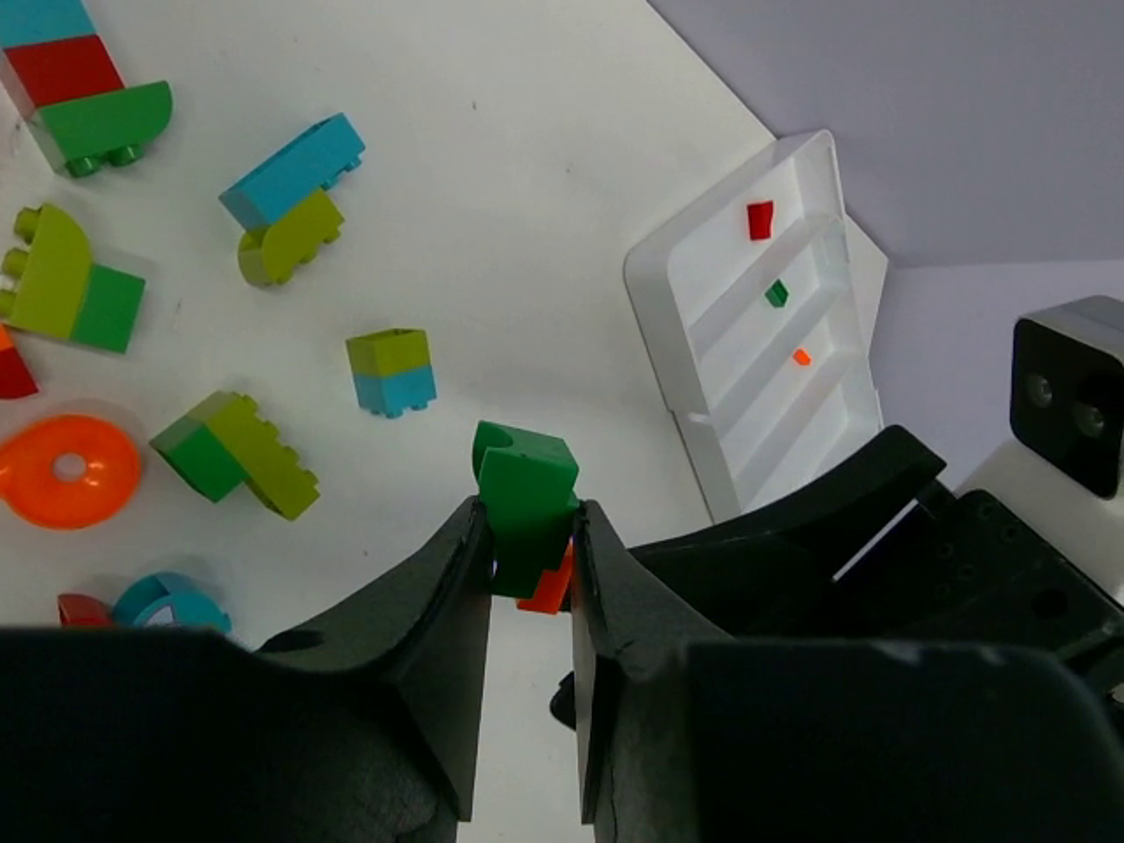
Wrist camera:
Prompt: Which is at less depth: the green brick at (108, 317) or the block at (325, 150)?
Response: The green brick.

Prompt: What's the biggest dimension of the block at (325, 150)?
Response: 69 mm.

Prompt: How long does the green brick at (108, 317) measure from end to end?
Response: 30 mm.

